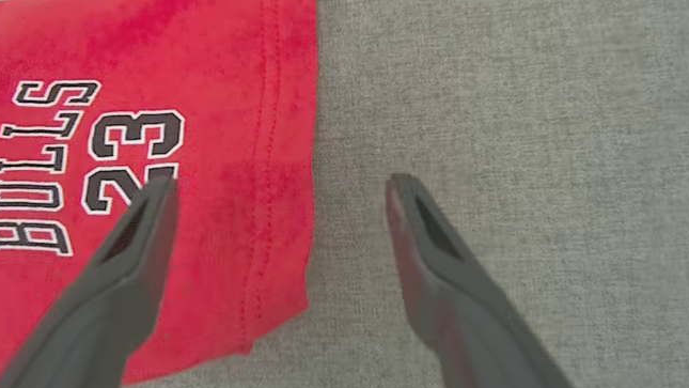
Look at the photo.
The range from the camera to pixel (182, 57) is 161 millimeters.
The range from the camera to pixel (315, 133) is 166 millimeters.
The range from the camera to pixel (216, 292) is 143 millimeters.
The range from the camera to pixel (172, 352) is 142 millimeters.
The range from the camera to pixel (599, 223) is 159 millimeters.
